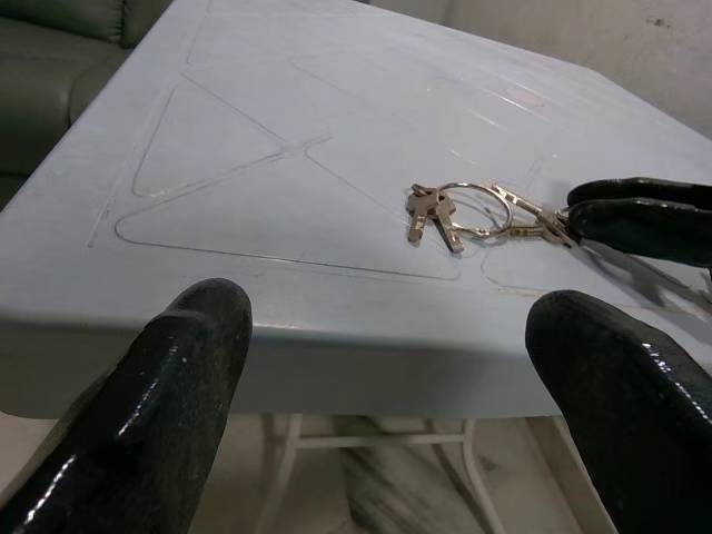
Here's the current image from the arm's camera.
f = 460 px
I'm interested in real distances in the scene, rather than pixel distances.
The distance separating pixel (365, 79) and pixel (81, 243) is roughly 32 centimetres.
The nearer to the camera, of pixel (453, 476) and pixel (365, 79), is pixel (365, 79).
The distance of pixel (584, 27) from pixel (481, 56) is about 56 centimetres.
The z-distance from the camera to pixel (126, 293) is 13 centimetres.
